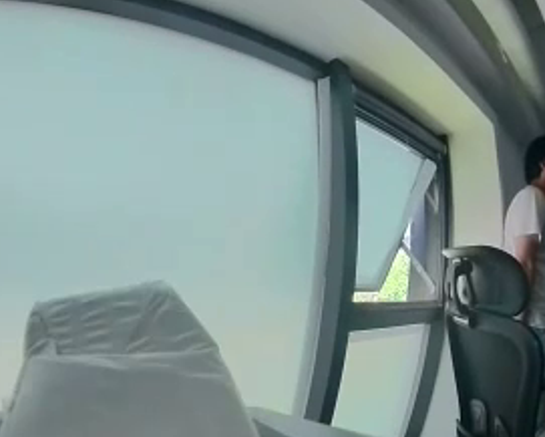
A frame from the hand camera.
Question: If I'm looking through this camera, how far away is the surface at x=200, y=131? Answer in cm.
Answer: 87.6 centimeters

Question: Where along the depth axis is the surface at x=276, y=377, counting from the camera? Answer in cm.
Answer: 98.4 centimeters

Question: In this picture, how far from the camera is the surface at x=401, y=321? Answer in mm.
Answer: 1363 millimeters

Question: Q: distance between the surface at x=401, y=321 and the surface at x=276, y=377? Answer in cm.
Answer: 66.4 centimeters

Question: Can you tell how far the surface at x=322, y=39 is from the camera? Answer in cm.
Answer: 103.8 centimeters

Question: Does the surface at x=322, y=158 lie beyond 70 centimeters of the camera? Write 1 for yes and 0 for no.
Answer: 1

